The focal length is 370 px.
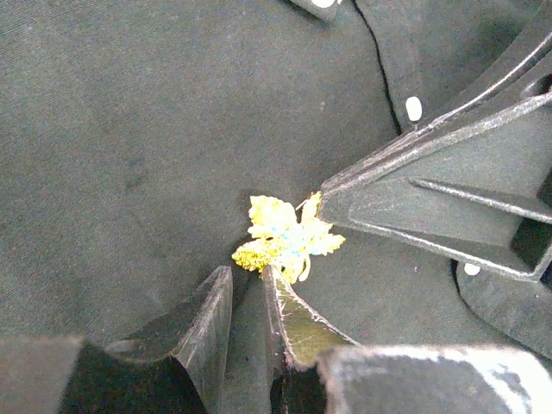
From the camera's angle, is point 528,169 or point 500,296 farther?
point 500,296

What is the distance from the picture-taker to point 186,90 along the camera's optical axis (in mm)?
132

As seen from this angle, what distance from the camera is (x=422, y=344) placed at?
0.180 meters

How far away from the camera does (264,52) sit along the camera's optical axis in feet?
0.478

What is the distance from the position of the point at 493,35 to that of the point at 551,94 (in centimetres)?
11.2

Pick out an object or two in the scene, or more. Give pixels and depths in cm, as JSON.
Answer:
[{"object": "brooch", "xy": [288, 237], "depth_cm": 14.8}]

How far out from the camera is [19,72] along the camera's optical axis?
104 mm

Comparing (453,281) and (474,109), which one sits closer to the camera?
(474,109)

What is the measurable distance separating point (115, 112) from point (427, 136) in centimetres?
10.5

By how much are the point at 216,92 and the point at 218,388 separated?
0.332ft

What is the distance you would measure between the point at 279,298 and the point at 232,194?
0.169 feet

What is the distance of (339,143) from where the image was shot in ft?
0.529

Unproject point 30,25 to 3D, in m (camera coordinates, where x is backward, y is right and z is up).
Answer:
(-0.103, -0.070, 0.052)

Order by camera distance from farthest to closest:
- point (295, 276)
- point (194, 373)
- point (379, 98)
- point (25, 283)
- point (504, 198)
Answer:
point (379, 98) → point (295, 276) → point (504, 198) → point (25, 283) → point (194, 373)

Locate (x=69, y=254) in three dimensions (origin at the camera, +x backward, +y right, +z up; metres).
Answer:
(-0.113, -0.064, -0.015)

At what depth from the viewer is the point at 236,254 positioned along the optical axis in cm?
14.1

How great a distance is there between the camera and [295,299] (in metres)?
0.104

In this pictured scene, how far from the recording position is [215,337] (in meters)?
0.102
